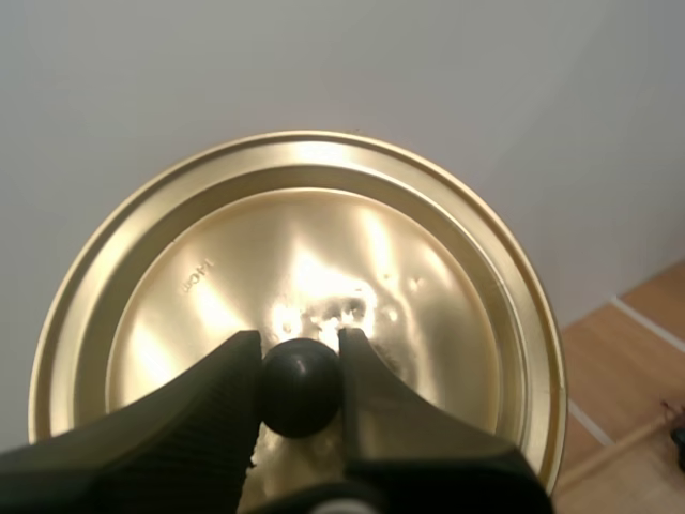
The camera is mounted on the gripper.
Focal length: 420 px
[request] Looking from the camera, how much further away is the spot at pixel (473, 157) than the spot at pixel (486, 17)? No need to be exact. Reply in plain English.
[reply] Relative to the spot at pixel (486, 17), the spot at pixel (473, 157) is further back by 6 cm.
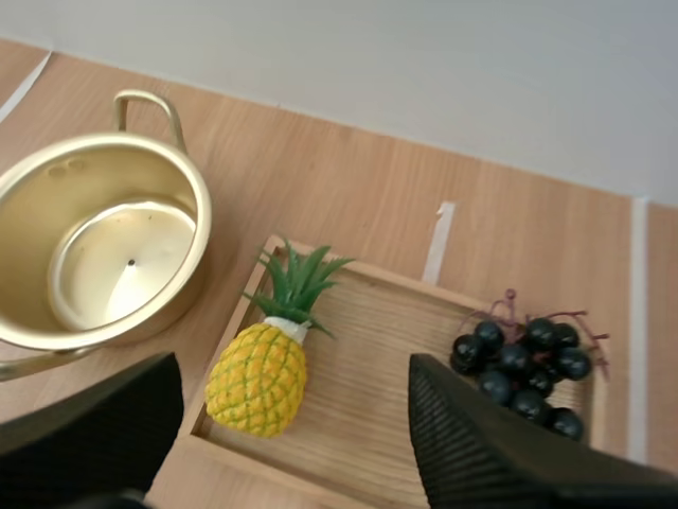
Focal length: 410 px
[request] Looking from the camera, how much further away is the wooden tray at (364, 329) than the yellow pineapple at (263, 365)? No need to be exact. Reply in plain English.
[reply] Relative to the yellow pineapple at (263, 365), the wooden tray at (364, 329) is further back by 7 cm.
